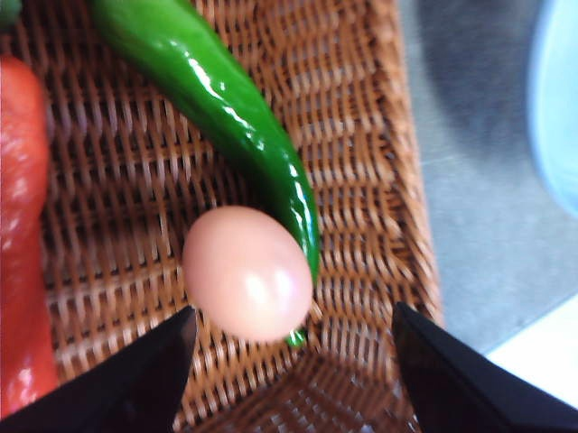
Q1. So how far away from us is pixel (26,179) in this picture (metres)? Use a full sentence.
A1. In camera coordinates, pixel (26,179) has a depth of 0.114 metres.

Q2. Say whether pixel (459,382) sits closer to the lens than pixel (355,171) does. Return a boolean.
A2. true

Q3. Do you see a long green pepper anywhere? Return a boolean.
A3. true

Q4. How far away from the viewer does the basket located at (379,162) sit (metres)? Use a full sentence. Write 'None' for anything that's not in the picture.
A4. The basket located at (379,162) sits 0.172 metres from the camera.

